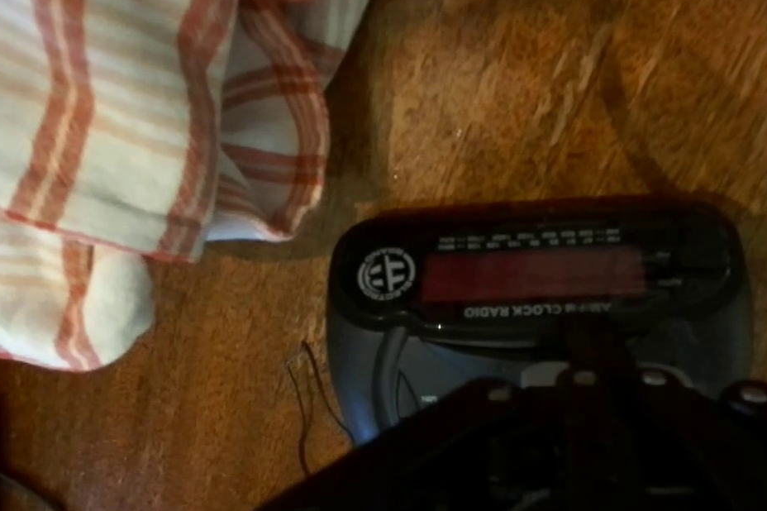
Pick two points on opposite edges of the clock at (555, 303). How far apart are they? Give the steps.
Actual size ≈ 12.9 cm
Edges: (327, 334), (747, 277)
Apparent size = sqrt((747 - 327)^2 + (334 - 277)^2) = 424 px
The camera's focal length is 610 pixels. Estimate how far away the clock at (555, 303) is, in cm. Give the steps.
Depth = focal length * actual size / apparent size = 610 * 12.9 / 424 = 18.6 cm
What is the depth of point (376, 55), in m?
0.196
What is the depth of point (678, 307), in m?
0.176
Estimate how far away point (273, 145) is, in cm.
17.9
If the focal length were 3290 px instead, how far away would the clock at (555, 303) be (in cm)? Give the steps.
Depth = focal length * actual size / apparent size = 3290 * 12.9 / 424 = 100.1 cm
